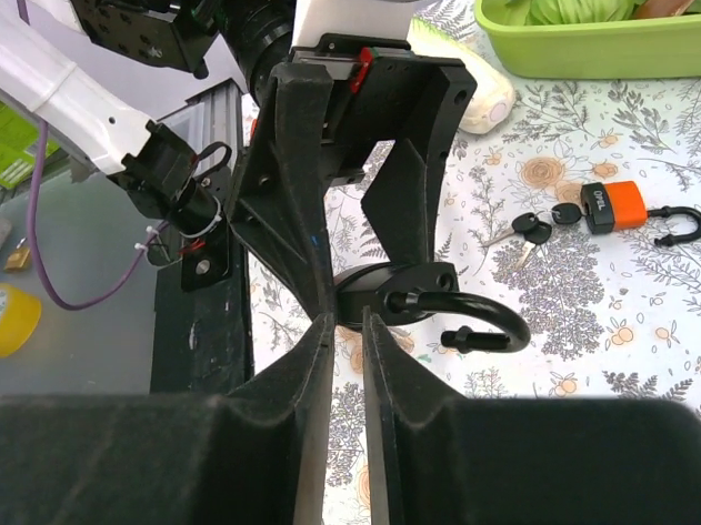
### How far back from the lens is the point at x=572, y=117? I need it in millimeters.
The point at x=572, y=117 sits about 453 mm away.

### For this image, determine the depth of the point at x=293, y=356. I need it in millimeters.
103 mm.

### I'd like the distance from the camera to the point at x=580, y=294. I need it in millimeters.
It's about 360 mm away.

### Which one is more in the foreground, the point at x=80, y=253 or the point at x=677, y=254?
The point at x=677, y=254.

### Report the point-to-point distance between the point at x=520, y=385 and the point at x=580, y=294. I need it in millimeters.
About 93 mm apart.

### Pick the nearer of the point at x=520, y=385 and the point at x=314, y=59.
The point at x=314, y=59 is nearer.

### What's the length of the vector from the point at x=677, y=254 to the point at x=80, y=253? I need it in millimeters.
My estimate is 749 mm.

